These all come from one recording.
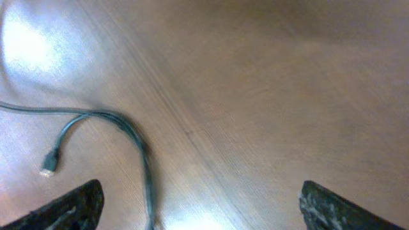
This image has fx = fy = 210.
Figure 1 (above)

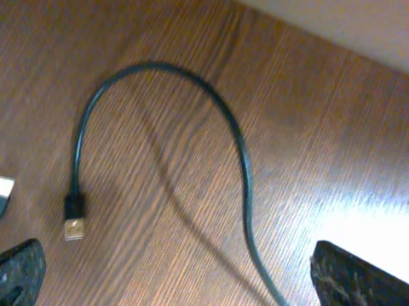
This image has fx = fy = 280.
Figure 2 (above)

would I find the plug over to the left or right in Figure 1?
left
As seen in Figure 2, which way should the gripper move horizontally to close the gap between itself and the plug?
left
